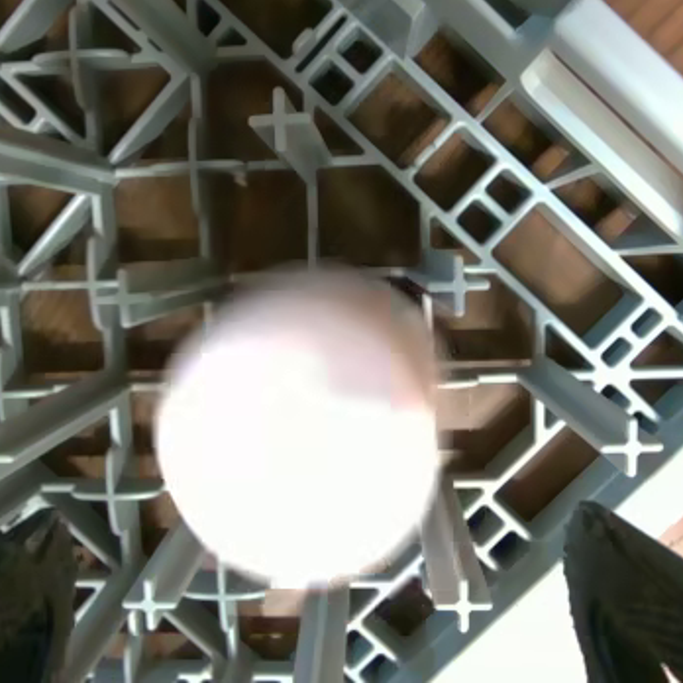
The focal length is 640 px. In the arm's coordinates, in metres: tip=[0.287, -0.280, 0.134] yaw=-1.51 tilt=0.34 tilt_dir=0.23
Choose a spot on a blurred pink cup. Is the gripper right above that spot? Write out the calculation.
Blurred pink cup: at (297, 428)
Where the gripper would land: (331, 487)
Error right in the picture ≈ -0.006 m
Error up in the picture ≈ 0.012 m
Picture right, in the arm's axes = (cos(yaw), sin(yaw)) = (cos(-1.51), sin(-1.51)) = (0.061, -0.998)
Picture up, in the arm's axes = (-sin(yaw), cos(yaw)) = (0.998, 0.061)
Move = error right · picture right + error up · picture up = -0.006 · (0.061, -0.998) + 0.012 · (0.998, 0.061) = (0.012, 0.007) m
Goal = tip + move = (0.287, -0.280) + (0.012, 0.007) = (0.299, -0.273) m
Length of the move = √(0.012² + 0.007²) = 0.014 m
Lined up (within 0.02 m)? 0.014 < 0.02, so yes
